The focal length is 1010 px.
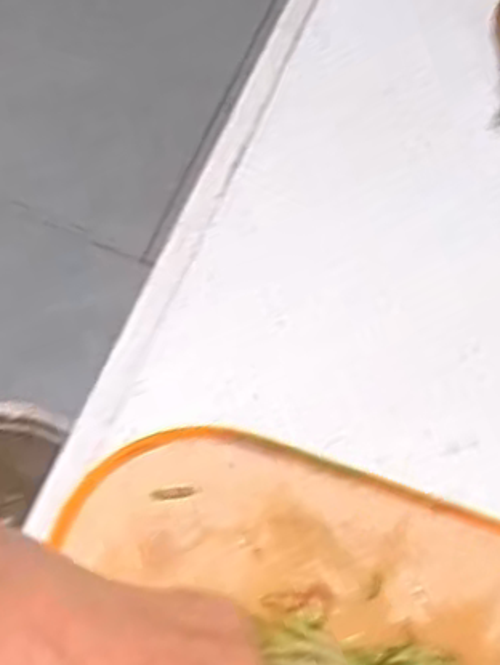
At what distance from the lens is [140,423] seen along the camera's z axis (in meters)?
0.451

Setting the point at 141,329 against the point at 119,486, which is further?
the point at 141,329

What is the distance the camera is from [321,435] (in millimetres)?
464

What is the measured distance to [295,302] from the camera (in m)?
0.502

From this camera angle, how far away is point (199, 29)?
1.519 meters

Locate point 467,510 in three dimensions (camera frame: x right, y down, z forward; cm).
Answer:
(9.2, 7.7, 45.4)

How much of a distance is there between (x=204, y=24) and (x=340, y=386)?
1.155 meters

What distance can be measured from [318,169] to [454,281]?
0.297ft

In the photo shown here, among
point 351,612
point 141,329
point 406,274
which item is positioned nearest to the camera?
point 351,612

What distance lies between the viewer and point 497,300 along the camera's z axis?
20.23 inches

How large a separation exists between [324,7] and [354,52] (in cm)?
3.5

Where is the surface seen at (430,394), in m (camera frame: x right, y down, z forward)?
(0.082, 0.029, 0.482)

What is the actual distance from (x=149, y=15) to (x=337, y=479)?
121.1 cm

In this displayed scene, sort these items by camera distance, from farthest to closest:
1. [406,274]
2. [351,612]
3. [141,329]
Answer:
[406,274], [141,329], [351,612]

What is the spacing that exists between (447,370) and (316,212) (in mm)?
105

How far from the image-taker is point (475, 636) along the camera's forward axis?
423 mm

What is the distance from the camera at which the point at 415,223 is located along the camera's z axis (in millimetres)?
535

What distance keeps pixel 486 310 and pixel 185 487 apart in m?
0.179

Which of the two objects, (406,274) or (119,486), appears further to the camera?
(406,274)

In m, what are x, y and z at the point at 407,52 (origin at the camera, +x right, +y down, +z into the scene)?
(0.087, -0.157, 0.580)

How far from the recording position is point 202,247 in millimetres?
500

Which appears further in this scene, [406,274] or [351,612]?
[406,274]

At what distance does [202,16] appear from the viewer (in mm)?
1526
